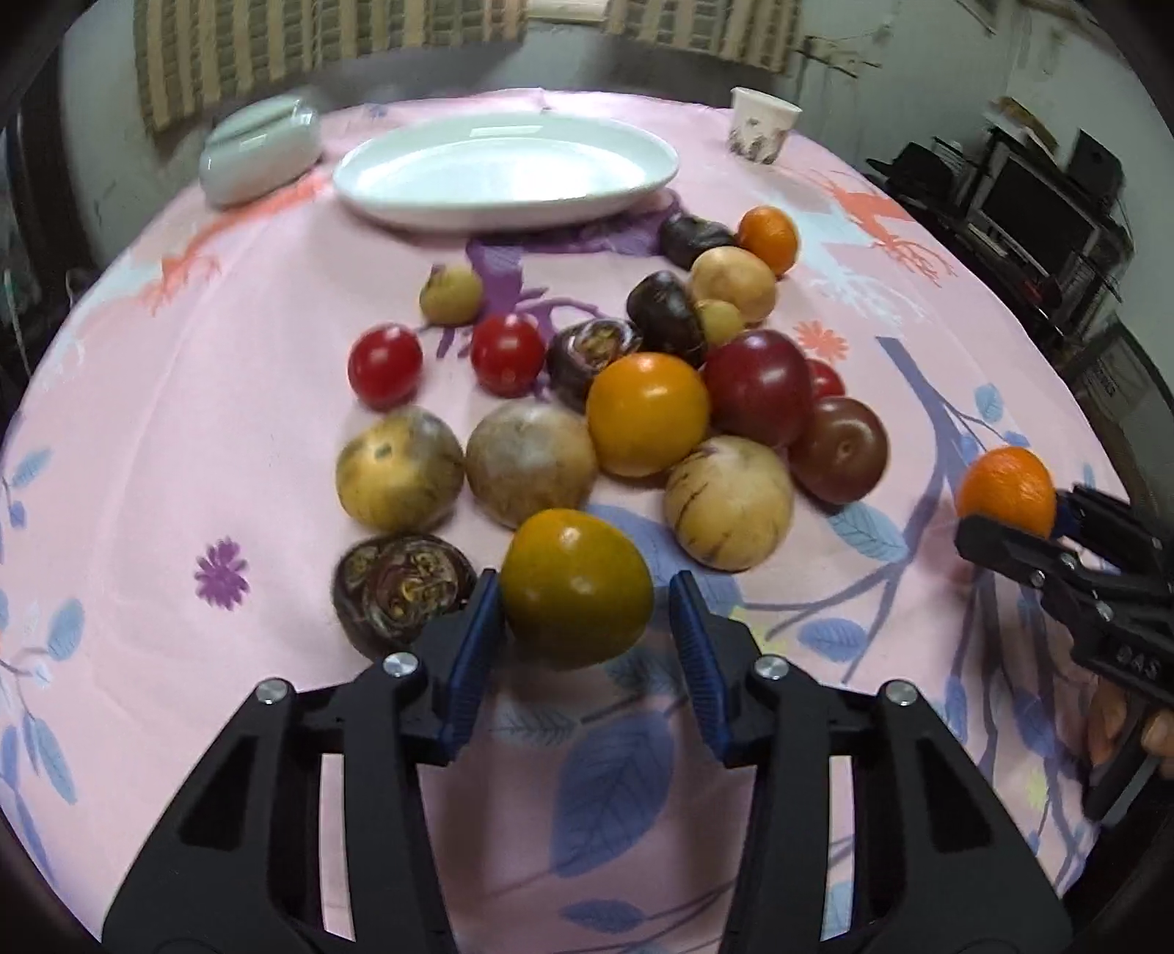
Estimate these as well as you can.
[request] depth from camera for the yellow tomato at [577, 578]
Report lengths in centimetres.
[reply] Roughly 9.9 centimetres.
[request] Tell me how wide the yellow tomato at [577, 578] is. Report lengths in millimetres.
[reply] About 37 millimetres.
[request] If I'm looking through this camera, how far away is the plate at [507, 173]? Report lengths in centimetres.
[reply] About 29.0 centimetres.
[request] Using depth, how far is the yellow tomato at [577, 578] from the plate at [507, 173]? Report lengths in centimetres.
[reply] Around 32.0 centimetres, point to point.
